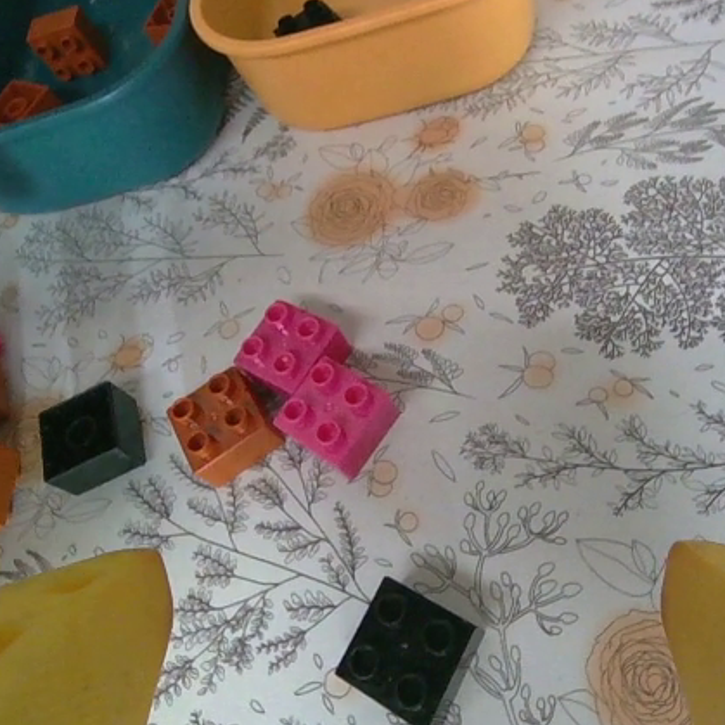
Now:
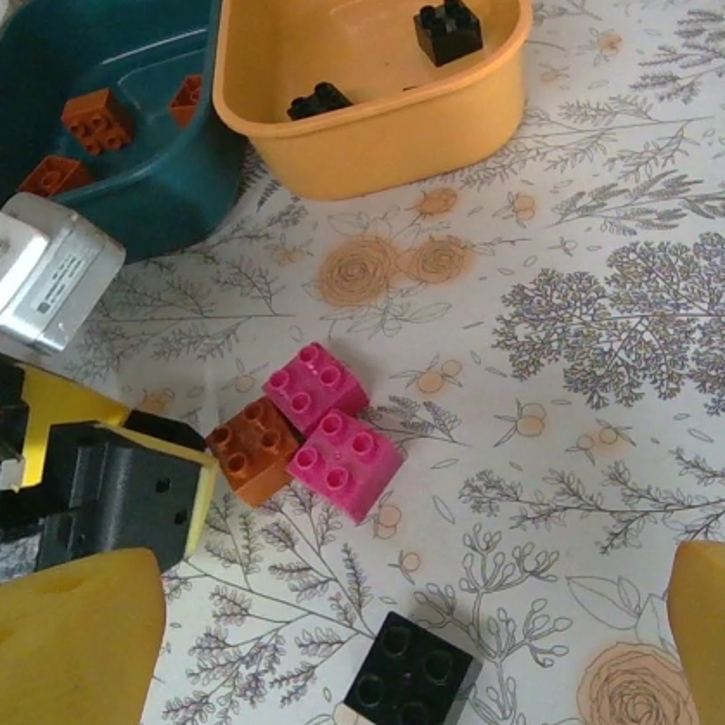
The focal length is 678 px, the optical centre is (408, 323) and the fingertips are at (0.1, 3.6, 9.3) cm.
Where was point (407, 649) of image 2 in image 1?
[404, 618]
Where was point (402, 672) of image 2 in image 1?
[398, 642]
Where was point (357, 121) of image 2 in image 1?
[350, 39]
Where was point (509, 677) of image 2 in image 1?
[513, 645]
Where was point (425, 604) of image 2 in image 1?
[423, 567]
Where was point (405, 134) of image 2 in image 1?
[403, 53]
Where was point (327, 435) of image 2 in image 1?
[317, 385]
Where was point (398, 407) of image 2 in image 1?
[395, 355]
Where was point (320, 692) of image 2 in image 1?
[311, 659]
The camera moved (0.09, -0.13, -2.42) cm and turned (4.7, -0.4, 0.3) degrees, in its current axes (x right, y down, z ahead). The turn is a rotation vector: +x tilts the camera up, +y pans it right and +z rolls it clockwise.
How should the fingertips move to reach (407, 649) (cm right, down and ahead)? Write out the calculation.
Same point in image 1: (404, 618)
Lens distortion: small
Without the rotation = (404, 618) rotated by (-4.7, 0.4, -0.3) degrees = (410, 687)
Disparity in y = 687 − 649 = 38 px
Pixels from centre = 687 − 323 = 364 px
Depth = (focal length × move down − pixels from centre × move ahead) / disparity = (678 × (-0.13) − 364 × (-2.42)) / 38 = (-88.14 − (-880.88)) / 38 = 792.74 / 38 = 20.9 cm
Right of the camera ≈ 0.0 cm
Down from the camera ≈ 10.2 cm
Offset = (right, down, depth) − fingertips = (0.0, 10.2, 20.9) − (0.1, 3.6, 9.3) = (-0.1, 6.6, 11.6) cm
Would the fingertips close on that exact spot? no
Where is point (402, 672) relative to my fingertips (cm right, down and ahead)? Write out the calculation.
Same point in image 1: (398, 642)
Lens distortion: small
Without the rotation = (398, 642) rotated by (-4.7, 0.4, -0.3) degrees = (404, 713)
Disparity in y = 713 − 672 = 41 px
Pixels from centre = 713 − 323 = 390 px
Depth = (focal length × move down − pixels from centre × move ahead) / disparity = (678 × (-0.13) − 390 × (-2.42)) / 41 = (-88.14 − (-943.8)) / 41 = 855.66 / 41 = 20.9 cm
Right of the camera = (x − centre x) × depth / focal length = (402 − 408) × 20.9 / 678 = -0.2 cm
Down from the camera = (y − centre y) × depth / focal length = (672 − 323) × 20.9 / 678 = 10.8 cm
Offset = (right, down, depth) − fingertips = (-0.2, 10.8, 20.9) − (0.1, 3.6, 9.3) = (-0.3, 7.2, 11.6) cm
Would the fingertips close on that exact spot? no
